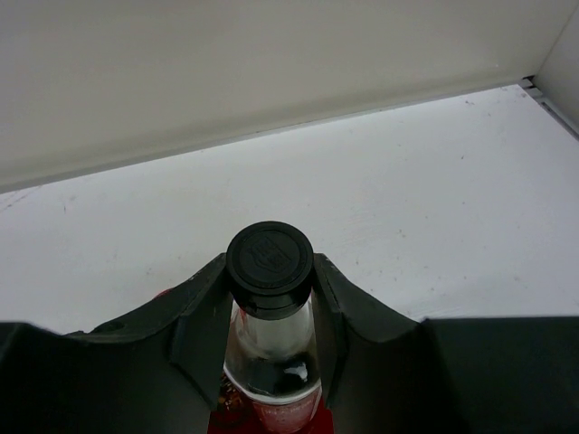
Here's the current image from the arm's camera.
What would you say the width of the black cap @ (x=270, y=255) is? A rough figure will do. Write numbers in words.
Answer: Three centimetres
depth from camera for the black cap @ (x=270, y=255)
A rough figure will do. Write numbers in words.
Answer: Thirteen centimetres
